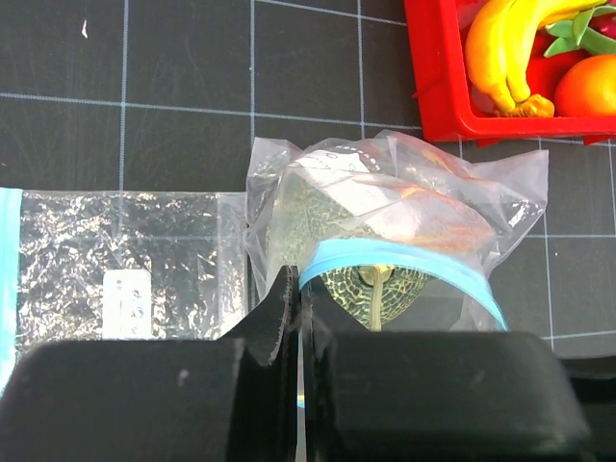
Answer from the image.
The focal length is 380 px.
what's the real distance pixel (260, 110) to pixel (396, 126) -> 13.3 centimetres
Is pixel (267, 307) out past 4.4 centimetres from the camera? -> Yes
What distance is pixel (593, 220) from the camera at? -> 42.9 centimetres
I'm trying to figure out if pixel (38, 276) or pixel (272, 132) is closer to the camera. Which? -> Pixel (38, 276)
